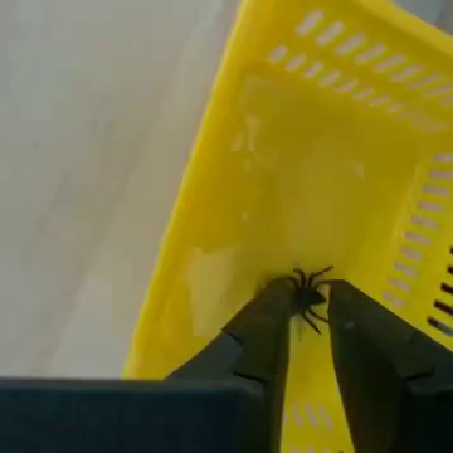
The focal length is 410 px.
Tell me whether the jaws would still fall short of the yellow basket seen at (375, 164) once pushed 3.8 cm along their axis. Write 1 for yes and 0 for no.
Answer:
1
Tell me the distance from the viewpoint to the black spider.
Answer:
17.4 cm
sideways move needed to align with the yellow basket?
Answer:
right: 3.2 cm
To aim straight at the yellow basket, how far up or down in the tool frame should the gripper travel?
Answer:
up: 2.3 cm
